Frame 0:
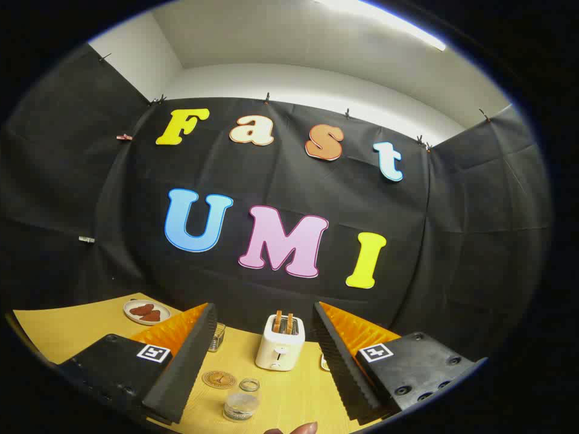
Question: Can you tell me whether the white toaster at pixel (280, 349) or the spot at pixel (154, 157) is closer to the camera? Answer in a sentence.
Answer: The white toaster at pixel (280, 349) is in front.

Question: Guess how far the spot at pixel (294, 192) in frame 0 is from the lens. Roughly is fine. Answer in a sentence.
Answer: That's 87 cm.

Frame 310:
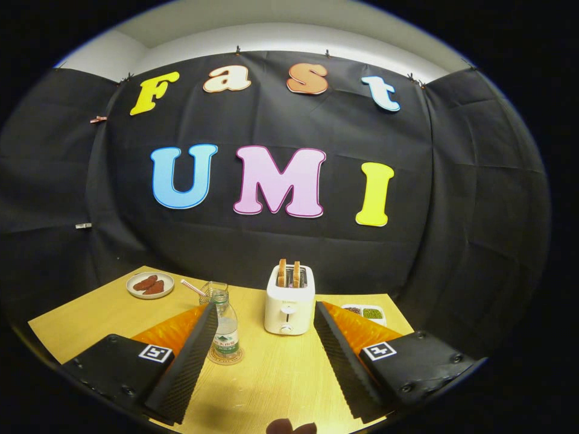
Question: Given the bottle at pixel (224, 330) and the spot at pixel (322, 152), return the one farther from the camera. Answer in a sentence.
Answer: The spot at pixel (322, 152) sits farther back.

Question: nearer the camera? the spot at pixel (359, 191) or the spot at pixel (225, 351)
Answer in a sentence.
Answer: The spot at pixel (225, 351) is nearer.

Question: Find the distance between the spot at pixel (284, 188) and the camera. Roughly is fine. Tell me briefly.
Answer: Depth: 73 cm.

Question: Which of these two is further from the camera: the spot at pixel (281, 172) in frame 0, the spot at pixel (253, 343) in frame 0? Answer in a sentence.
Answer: The spot at pixel (281, 172) in frame 0 is more distant.

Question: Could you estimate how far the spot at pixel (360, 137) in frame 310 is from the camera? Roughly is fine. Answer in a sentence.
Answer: It's roughly 73 cm from the lens.

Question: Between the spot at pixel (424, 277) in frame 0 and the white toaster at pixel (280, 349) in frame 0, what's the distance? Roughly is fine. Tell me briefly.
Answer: Estimated: 84 cm.

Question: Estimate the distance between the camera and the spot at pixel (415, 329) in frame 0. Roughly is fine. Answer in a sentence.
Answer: I'd estimate 74 cm.

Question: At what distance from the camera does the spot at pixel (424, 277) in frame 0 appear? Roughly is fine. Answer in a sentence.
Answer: I'd say 81 cm.

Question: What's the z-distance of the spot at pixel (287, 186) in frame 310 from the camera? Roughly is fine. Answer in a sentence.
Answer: That's 73 cm.

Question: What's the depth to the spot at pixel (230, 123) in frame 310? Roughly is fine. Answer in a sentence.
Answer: That's 70 cm.

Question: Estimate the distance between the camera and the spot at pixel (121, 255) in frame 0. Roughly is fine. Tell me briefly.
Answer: Roughly 74 cm.

